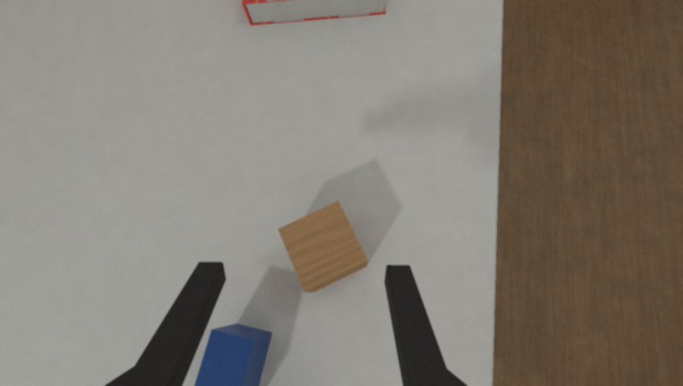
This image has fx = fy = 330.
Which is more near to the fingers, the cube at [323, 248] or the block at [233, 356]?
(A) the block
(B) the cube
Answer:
B
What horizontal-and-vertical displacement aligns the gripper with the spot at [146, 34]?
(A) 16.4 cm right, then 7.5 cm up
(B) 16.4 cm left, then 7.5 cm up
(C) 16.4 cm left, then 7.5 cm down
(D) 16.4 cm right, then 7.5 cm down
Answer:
B
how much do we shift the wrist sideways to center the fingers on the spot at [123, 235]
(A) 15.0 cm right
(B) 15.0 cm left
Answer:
B
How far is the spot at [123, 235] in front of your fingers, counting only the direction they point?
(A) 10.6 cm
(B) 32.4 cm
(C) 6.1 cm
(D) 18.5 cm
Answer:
A
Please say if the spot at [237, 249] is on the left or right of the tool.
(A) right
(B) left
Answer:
B
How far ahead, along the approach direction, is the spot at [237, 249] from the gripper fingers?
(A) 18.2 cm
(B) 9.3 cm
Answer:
B
